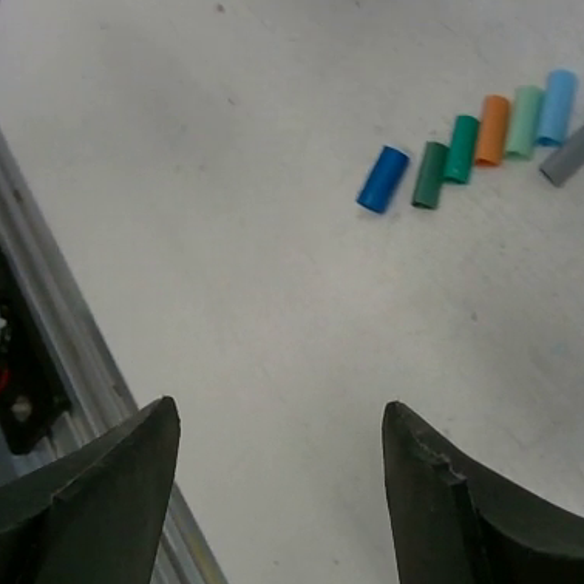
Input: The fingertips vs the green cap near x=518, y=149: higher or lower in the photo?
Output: Lower.
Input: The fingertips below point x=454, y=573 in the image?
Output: No.
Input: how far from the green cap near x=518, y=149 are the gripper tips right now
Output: Approximately 18.6 centimetres.
